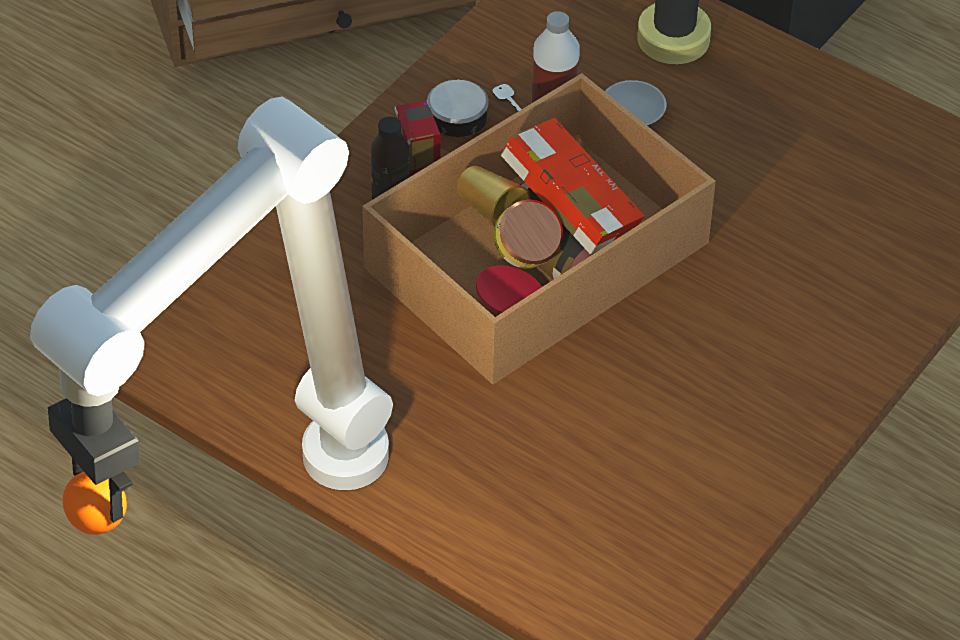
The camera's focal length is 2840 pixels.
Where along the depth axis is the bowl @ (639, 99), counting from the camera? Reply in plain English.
3.95 metres or so.
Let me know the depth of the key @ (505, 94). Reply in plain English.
It's about 3.95 metres away.
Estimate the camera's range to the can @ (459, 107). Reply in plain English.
Roughly 3.89 metres.
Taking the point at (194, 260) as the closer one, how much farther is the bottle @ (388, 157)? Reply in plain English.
Roughly 0.74 metres farther from the camera.
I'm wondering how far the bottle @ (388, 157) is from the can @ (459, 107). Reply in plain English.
About 0.20 metres apart.
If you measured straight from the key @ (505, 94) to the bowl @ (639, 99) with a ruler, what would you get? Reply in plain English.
Around 0.19 metres.
